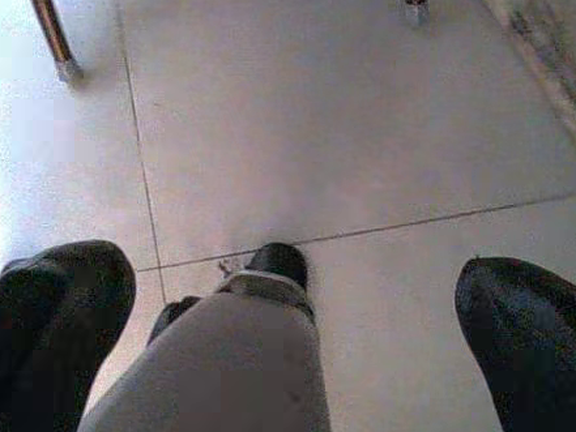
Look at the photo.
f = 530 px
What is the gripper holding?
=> The gripper doesn't appear to be holding anything.
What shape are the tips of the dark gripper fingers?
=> Rounded
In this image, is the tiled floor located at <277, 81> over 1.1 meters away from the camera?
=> no
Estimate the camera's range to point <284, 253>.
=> ~0.59 meters
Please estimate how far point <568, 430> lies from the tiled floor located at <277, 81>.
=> ~0.57 meters
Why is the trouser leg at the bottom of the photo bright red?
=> The trouser leg isn't bright red; it's a greyish colour.
